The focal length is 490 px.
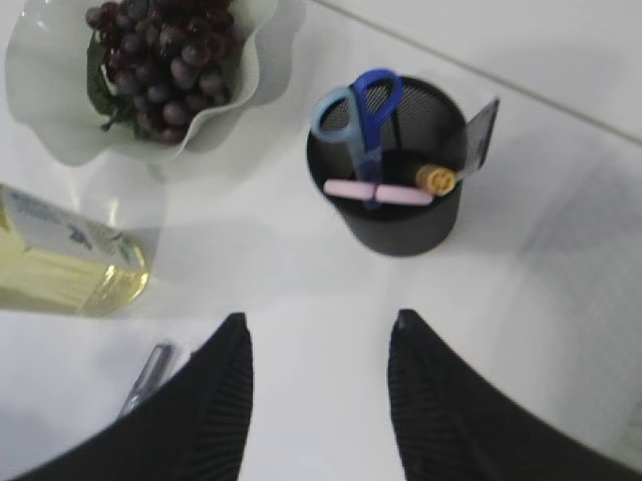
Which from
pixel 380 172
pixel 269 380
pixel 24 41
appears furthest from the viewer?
pixel 24 41

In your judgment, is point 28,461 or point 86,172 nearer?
point 28,461

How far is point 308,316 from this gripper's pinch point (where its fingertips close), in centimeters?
21.7

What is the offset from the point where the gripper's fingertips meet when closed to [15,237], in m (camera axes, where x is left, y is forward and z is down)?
(0.155, 0.131, -0.017)

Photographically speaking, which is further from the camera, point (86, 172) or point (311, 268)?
point (86, 172)

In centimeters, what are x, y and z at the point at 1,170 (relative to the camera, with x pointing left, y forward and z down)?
(27.8, 42.8, -4.4)

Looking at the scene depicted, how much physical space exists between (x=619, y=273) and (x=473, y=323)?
0.091 m

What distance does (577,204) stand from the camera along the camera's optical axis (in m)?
0.315

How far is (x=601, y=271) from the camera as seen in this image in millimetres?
302

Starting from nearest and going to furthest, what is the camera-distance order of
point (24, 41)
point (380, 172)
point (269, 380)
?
1. point (380, 172)
2. point (269, 380)
3. point (24, 41)

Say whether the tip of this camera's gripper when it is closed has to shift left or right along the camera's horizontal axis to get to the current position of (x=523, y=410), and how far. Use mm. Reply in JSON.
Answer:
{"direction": "right", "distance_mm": 32}

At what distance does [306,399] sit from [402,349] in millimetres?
237

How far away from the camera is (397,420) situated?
11.1 cm

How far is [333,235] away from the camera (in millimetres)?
346

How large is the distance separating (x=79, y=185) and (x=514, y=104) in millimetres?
340

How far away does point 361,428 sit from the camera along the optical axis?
0.310 m

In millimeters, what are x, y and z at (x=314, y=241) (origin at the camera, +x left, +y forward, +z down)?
(6, 348, 14)

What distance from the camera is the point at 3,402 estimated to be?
37.0cm

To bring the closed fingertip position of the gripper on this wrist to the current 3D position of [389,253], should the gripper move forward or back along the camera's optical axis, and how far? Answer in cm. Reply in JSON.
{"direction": "forward", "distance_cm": 19.8}

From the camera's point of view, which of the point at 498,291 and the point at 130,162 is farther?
the point at 130,162

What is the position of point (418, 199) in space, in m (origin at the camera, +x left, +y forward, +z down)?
(-0.043, 0.219, -0.010)

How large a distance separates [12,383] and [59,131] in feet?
0.630

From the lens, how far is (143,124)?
0.362 meters

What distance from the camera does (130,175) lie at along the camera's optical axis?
396mm

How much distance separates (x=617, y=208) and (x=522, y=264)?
67 millimetres

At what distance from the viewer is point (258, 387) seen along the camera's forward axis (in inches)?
13.00

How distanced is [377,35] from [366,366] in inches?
9.69
